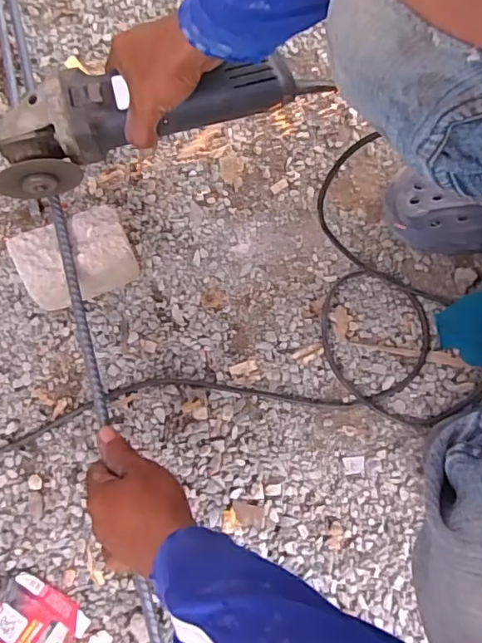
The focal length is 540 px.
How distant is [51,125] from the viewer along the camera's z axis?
16.72 inches

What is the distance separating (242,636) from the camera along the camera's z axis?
11.70 inches

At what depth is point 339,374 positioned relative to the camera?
573 millimetres

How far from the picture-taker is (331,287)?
22.92 inches

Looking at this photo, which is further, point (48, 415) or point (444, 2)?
point (48, 415)

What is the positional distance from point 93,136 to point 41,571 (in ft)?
1.35

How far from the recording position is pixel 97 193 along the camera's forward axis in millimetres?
583

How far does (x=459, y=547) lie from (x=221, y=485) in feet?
1.13

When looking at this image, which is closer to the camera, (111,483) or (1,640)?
(111,483)

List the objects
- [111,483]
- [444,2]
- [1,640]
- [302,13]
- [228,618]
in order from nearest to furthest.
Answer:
[444,2], [228,618], [302,13], [111,483], [1,640]

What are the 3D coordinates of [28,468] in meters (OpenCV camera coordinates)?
(-0.216, 0.145, 0.545)

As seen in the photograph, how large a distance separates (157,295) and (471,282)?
33.2cm

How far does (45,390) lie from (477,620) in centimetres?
44.8

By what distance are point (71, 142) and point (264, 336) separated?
0.27 meters

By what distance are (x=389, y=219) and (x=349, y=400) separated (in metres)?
0.20

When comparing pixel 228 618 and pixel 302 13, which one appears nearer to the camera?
pixel 228 618

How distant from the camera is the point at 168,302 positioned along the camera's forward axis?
57.9 cm

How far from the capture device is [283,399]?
1.869ft

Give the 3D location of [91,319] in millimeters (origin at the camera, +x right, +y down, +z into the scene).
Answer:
(-161, -5, 566)

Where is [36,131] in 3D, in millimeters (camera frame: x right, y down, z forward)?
(-172, -160, 428)

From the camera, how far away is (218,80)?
1.459 feet

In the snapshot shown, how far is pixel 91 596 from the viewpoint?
0.53 m

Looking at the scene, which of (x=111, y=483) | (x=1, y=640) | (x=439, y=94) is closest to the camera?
(x=439, y=94)
